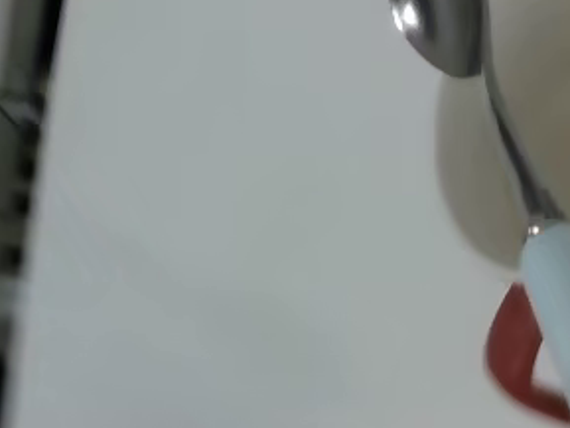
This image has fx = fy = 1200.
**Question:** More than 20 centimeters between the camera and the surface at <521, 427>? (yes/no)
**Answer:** Yes.

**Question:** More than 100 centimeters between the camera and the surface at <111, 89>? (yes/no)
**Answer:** No.

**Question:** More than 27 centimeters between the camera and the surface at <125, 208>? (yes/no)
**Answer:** Yes.

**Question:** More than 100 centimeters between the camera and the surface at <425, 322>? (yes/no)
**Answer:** No.

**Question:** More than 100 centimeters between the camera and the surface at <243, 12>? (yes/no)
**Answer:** No.

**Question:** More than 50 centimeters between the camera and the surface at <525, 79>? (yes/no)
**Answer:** No.

